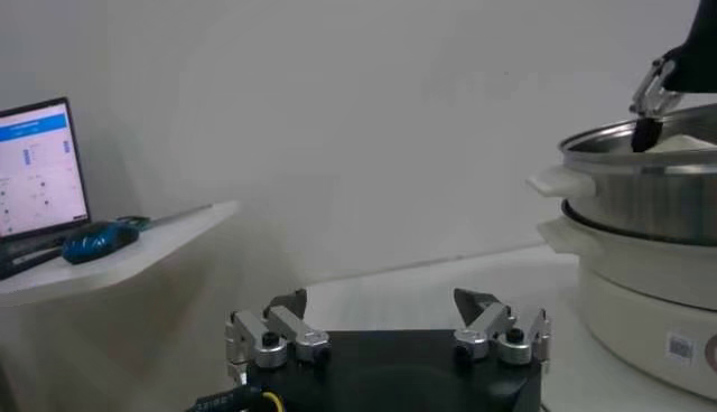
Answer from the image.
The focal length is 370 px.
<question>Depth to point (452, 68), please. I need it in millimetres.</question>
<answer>around 645 millimeters</answer>
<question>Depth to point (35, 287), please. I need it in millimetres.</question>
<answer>around 337 millimeters</answer>
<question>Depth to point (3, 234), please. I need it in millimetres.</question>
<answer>around 645 millimeters</answer>
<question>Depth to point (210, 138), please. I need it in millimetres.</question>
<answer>around 712 millimeters</answer>
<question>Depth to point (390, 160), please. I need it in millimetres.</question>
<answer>around 692 millimeters</answer>
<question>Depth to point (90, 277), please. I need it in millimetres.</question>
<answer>around 340 millimeters</answer>
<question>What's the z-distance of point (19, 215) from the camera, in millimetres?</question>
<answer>around 645 millimeters</answer>
